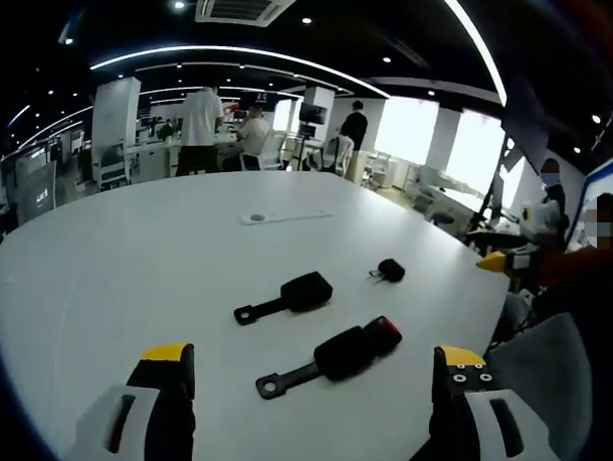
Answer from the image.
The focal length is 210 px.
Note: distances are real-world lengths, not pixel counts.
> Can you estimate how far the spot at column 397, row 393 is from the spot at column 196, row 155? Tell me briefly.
Roughly 9.8 ft.
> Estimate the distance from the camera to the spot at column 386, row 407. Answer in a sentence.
I'd estimate 0.6 ft.
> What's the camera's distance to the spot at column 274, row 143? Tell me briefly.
8.8 ft or so.
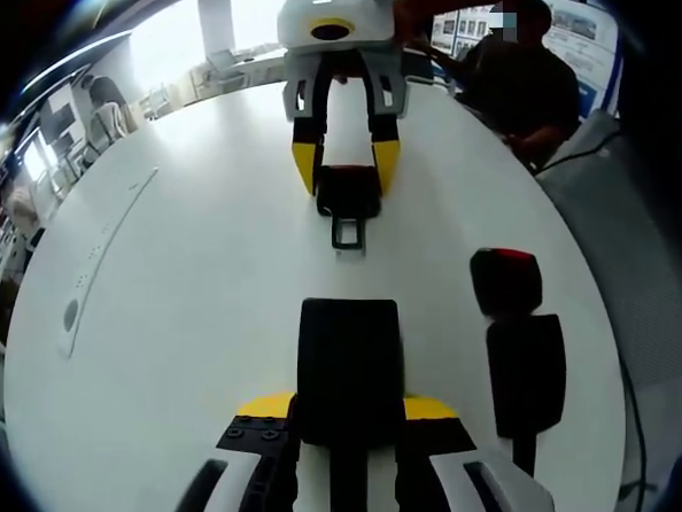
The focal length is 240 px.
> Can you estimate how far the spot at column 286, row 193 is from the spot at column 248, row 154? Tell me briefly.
Roughly 0.4 ft.
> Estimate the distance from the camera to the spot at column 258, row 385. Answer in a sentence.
I'd estimate 0.4 ft.
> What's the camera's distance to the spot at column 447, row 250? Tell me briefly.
0.6 ft or so.
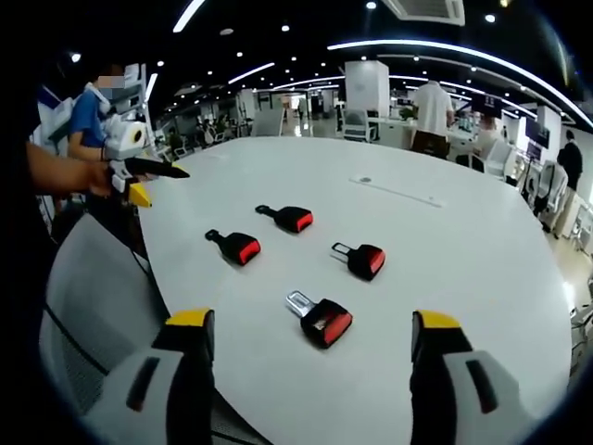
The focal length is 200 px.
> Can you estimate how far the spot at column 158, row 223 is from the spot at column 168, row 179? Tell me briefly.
Roughly 1.9 ft.
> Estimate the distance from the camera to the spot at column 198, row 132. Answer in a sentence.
I'd estimate 17.4 ft.
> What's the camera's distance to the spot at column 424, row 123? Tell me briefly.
6.7 ft or so.
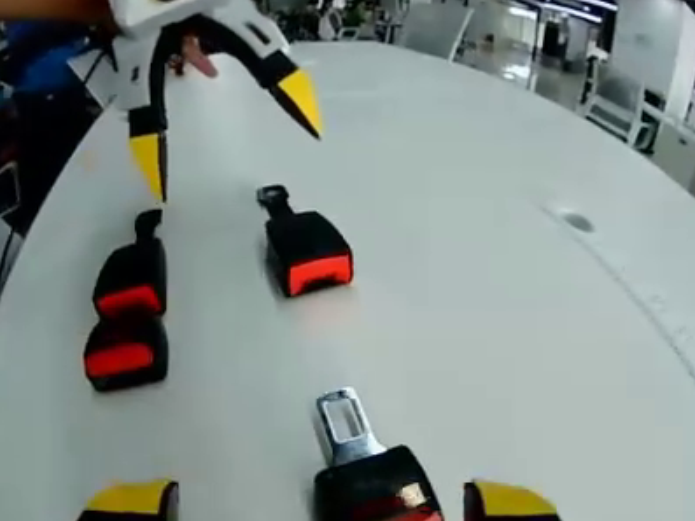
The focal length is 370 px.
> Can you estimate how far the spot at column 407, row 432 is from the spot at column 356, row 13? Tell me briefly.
Roughly 21.8 ft.
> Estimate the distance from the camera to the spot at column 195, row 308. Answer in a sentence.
I'd estimate 0.8 ft.
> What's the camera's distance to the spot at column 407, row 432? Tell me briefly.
0.6 ft or so.
